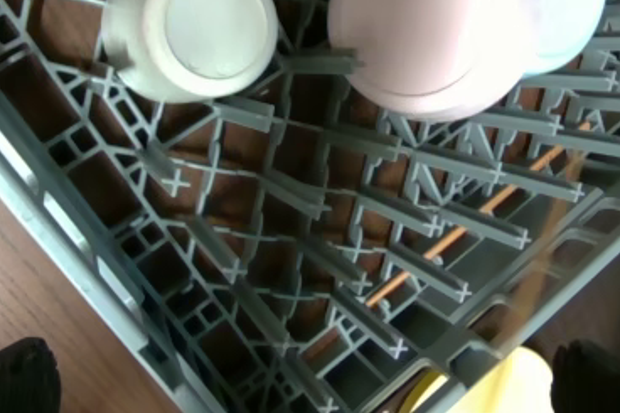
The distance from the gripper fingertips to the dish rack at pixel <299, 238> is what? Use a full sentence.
Measured from the fingertips, the dish rack at pixel <299, 238> is 28 centimeters away.
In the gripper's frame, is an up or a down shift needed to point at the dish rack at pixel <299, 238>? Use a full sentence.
To aim directly at the dish rack at pixel <299, 238>, the end effector must shift, in its own frame, down.
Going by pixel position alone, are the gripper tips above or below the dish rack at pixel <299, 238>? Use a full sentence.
The gripper tips appear below the dish rack at pixel <299, 238> in the camera image.
